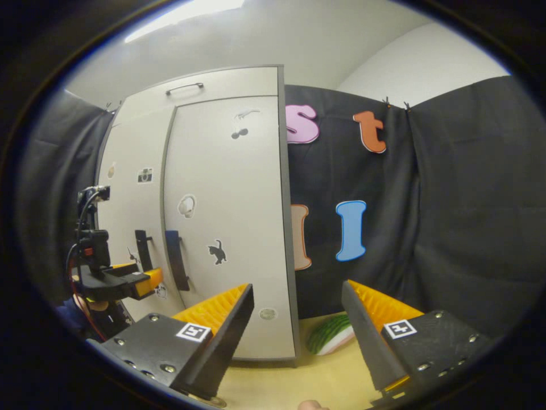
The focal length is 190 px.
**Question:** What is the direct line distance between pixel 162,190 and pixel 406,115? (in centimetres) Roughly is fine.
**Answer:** 124 centimetres

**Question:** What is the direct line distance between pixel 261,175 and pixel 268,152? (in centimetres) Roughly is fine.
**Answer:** 6 centimetres

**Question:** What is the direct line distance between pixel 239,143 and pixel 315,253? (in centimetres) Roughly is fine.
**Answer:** 64 centimetres

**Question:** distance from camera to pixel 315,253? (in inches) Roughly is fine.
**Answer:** 31 inches

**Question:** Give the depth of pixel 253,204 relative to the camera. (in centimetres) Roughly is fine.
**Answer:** 37 centimetres

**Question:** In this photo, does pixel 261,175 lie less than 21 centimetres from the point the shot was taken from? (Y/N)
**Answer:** N

